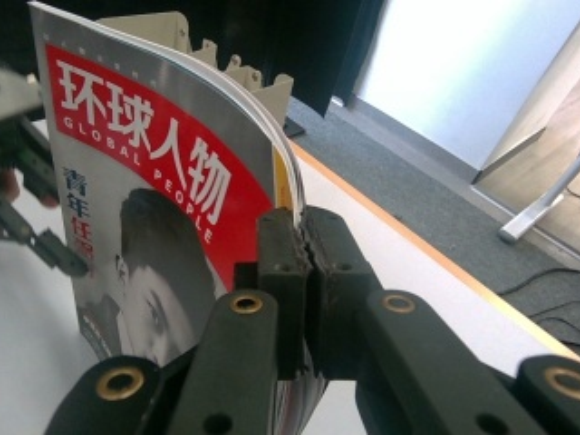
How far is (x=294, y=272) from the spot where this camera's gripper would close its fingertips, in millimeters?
34

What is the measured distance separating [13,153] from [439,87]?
5.828 ft

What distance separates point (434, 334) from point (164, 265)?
5.87 inches

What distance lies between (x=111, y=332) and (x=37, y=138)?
0.143 meters

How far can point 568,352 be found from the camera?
1.483 ft

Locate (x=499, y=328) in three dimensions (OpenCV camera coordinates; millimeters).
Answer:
(230, 123, 449)

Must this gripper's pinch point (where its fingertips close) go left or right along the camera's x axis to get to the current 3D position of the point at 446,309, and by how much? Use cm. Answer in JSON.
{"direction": "right", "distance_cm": 17.4}

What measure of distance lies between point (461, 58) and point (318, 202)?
1.405 meters

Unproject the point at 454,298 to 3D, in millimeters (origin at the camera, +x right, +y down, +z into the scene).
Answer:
(189, 93, 468)

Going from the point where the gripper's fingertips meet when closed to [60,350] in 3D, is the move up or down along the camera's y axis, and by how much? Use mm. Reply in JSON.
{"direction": "down", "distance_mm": 109}

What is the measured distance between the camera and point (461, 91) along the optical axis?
168.4cm

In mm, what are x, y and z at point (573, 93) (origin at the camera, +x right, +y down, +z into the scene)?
(1975, -868, 2884)

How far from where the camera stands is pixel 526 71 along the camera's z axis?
150.6 centimetres

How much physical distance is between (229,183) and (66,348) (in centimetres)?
29.5

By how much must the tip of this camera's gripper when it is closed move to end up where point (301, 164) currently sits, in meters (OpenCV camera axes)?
(0.016, -0.089, 0.487)

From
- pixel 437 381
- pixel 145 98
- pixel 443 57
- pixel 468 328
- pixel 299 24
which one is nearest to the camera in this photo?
pixel 437 381

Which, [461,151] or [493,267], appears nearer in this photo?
[493,267]

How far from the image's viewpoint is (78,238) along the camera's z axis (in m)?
0.233

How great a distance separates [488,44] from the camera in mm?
1540

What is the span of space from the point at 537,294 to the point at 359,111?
1138 mm

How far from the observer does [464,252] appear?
4.942 feet

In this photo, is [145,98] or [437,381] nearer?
[437,381]

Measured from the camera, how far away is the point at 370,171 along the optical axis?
5.824 feet

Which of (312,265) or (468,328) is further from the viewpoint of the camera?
(468,328)

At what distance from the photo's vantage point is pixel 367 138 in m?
1.964

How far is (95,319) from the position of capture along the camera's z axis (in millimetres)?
281

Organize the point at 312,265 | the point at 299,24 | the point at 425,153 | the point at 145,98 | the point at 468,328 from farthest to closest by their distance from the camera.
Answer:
the point at 425,153 → the point at 299,24 → the point at 468,328 → the point at 145,98 → the point at 312,265
